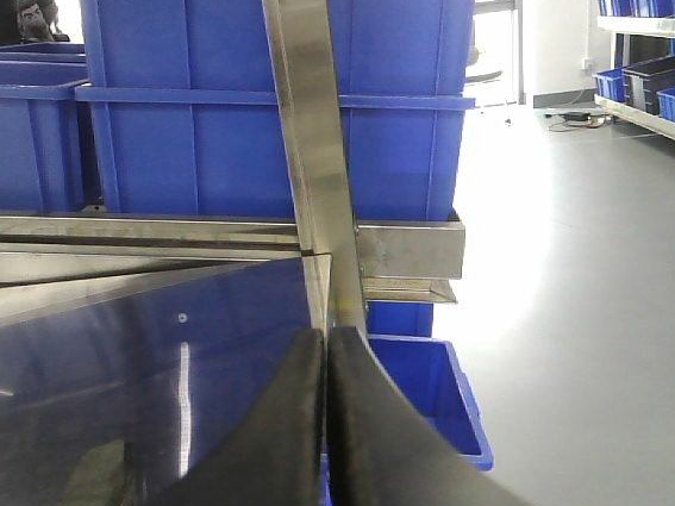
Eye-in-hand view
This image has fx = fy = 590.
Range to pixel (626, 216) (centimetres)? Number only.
276.3
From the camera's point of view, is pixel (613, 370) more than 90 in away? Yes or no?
No.
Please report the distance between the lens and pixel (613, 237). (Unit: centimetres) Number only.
256.5
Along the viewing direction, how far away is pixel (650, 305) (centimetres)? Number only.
204.8
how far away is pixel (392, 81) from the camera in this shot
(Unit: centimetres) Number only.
71.2
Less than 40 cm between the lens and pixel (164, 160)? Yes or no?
No.
